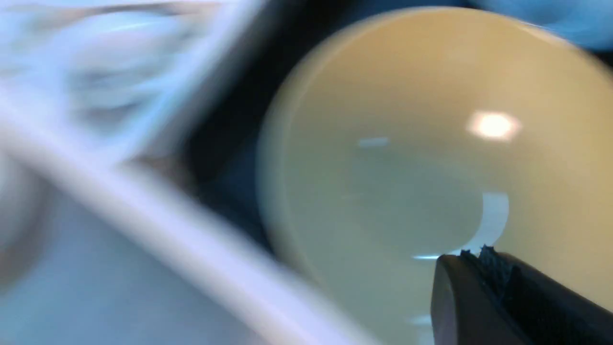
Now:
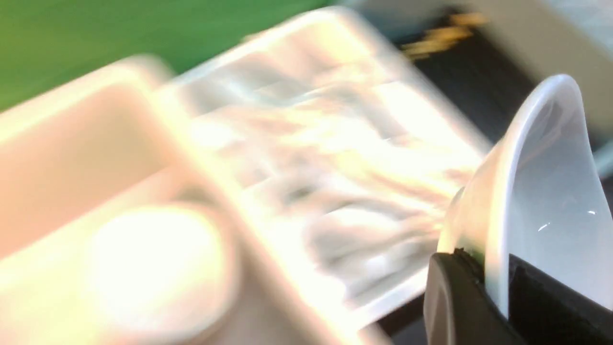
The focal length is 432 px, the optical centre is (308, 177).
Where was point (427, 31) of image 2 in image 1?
out of view
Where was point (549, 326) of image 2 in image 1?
on the gripper
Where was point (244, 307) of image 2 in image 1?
[39, 199]
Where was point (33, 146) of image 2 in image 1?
out of view
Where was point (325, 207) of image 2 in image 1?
[51, 36]
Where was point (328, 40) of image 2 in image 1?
out of view
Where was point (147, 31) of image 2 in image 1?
out of view
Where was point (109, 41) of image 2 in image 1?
out of view
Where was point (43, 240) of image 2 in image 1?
out of view
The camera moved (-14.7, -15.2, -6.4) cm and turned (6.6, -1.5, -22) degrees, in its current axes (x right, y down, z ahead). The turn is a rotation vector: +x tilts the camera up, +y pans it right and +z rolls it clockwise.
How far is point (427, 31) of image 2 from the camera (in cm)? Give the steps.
Same point in image 1: out of view, so can't triangulate
Depth: about 54.5 cm
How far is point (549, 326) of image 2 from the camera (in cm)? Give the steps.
Same point in image 1: it moves with the camera, so can't triangulate
Depth: about 8.5 cm
